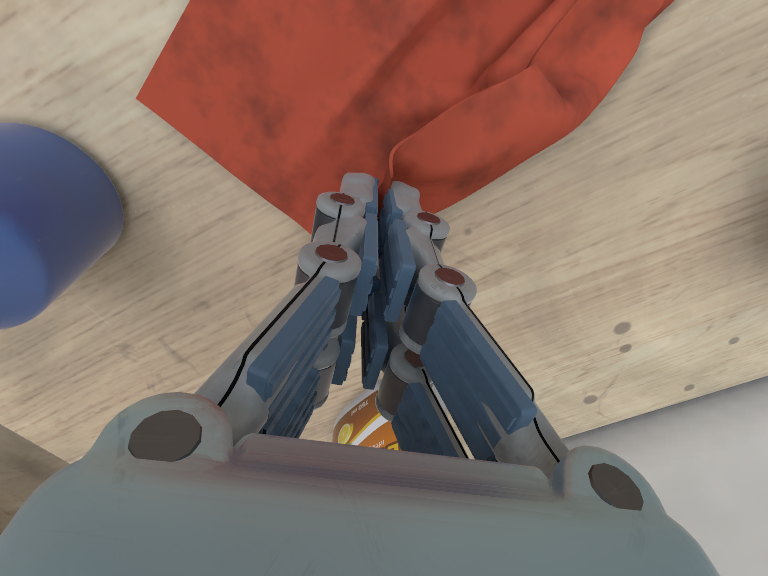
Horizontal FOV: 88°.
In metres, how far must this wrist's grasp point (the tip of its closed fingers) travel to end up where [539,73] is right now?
0.10

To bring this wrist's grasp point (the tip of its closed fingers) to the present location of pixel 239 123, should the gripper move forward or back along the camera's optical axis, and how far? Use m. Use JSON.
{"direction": "forward", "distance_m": 0.055}

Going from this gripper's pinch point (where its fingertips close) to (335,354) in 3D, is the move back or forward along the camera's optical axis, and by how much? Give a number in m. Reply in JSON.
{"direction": "back", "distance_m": 0.041}

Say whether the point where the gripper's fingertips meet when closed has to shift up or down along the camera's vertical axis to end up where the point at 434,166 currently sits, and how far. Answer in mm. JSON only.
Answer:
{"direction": "up", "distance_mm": 35}

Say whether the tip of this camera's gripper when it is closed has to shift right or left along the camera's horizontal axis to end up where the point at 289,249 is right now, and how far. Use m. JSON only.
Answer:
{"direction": "left", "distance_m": 0.053}

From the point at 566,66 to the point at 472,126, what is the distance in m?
0.07

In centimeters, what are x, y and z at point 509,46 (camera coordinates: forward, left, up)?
(18.8, -5.9, 11.4)

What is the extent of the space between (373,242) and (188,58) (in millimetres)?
152

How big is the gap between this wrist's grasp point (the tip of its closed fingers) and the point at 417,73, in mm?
105

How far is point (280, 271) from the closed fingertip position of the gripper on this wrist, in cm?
12.4

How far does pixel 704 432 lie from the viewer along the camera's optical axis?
0.33 m

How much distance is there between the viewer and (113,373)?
0.989 feet

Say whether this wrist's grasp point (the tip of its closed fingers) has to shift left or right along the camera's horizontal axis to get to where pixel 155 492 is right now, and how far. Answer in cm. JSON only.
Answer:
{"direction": "left", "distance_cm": 1.8}

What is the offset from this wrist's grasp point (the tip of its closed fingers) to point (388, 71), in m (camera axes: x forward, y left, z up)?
(0.043, -0.008, 0.091)

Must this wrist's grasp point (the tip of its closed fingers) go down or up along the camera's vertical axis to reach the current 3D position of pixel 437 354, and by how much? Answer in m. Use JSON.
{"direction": "down", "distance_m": 0.027}

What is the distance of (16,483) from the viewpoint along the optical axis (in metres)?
0.56

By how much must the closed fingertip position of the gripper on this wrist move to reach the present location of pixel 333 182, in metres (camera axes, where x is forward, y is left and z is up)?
(0.075, 0.022, 0.047)

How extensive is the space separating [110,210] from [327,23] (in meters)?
0.15

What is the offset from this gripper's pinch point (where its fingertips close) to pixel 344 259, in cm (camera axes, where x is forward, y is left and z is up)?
(-5.6, 0.3, -0.6)

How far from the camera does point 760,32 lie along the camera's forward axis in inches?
7.50
